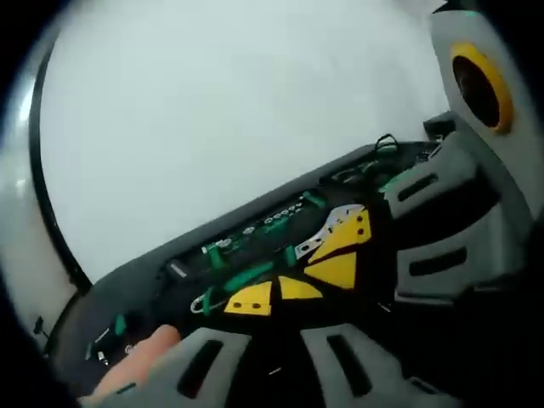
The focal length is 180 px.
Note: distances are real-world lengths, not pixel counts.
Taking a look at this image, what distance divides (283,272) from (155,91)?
53.5cm

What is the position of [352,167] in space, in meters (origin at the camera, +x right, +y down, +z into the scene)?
(0.158, -0.076, 0.341)

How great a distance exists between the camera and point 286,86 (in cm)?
47.0

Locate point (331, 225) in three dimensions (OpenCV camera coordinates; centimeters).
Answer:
(5.8, 2.2, 17.6)

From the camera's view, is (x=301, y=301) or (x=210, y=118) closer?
(x=301, y=301)

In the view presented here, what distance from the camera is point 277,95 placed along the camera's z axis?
0.469 meters

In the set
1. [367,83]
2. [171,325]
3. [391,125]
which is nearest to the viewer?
[171,325]

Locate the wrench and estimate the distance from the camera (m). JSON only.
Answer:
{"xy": [325, 231], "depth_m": 0.171}

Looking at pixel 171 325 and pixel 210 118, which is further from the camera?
pixel 210 118

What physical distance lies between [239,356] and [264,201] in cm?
38.0

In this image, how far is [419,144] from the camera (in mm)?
302

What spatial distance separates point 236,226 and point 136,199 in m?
0.347

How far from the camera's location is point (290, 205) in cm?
27.2

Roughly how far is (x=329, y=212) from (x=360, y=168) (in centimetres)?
16.5

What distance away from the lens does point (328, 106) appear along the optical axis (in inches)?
21.09

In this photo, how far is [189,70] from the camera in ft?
1.178

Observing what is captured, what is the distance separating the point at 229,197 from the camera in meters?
0.486

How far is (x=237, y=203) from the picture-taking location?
0.497 meters
